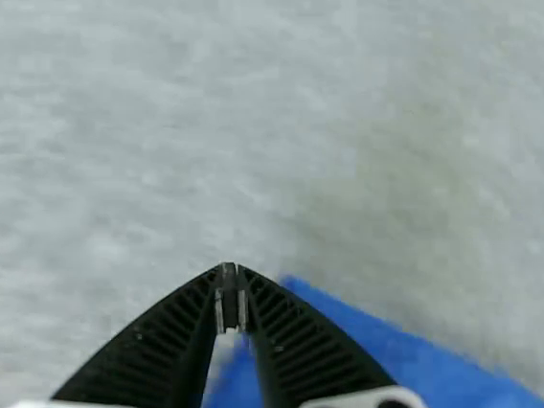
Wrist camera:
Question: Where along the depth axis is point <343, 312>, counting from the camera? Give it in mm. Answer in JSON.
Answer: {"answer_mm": 199}

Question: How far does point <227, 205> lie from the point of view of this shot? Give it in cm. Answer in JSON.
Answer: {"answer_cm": 19.8}

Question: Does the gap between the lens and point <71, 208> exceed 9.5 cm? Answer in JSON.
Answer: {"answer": true}

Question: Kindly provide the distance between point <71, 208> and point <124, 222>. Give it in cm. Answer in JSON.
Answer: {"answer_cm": 2.2}

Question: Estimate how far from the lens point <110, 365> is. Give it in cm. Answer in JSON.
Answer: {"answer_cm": 8.7}

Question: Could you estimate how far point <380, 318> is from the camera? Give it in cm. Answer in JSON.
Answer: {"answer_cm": 21.7}

